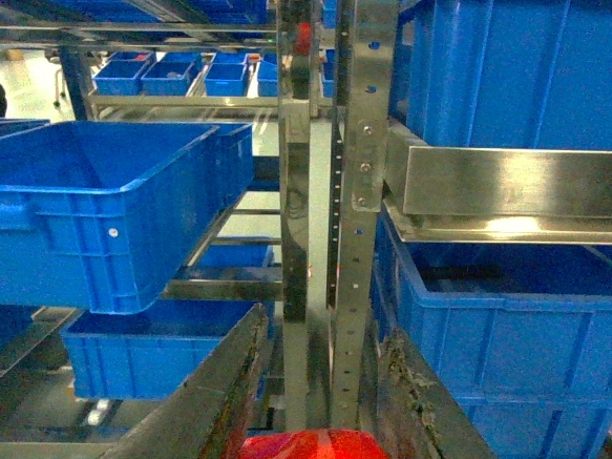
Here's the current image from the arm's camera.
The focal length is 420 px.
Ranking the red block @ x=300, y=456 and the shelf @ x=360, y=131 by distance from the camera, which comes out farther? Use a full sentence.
In terms of distance to the camera, between the red block @ x=300, y=456 and the shelf @ x=360, y=131 the larger belongs to the shelf.
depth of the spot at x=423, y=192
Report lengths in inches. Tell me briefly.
The spot at x=423, y=192 is at a depth of 16.6 inches.
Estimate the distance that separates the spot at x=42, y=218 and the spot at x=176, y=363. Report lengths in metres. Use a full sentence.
The straight-line distance between the spot at x=42, y=218 and the spot at x=176, y=363 is 0.509 metres.
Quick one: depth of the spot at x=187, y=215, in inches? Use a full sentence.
In camera coordinates, the spot at x=187, y=215 has a depth of 26.3 inches.
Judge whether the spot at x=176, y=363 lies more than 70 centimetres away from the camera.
yes
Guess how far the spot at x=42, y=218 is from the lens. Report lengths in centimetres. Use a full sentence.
Looking through the camera, the spot at x=42, y=218 is about 46.5 centimetres away.
